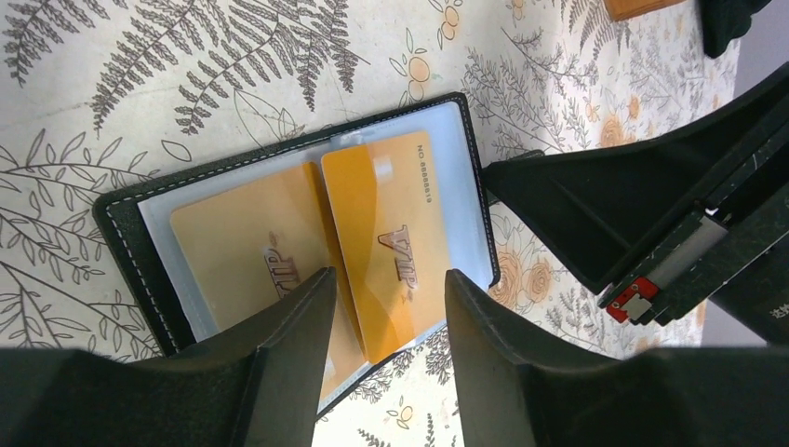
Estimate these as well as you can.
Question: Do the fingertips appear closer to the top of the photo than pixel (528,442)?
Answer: Yes.

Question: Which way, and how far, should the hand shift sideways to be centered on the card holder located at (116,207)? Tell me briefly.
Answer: Just about 0.073 metres to the left.

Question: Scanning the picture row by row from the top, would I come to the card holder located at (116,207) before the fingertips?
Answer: Yes.

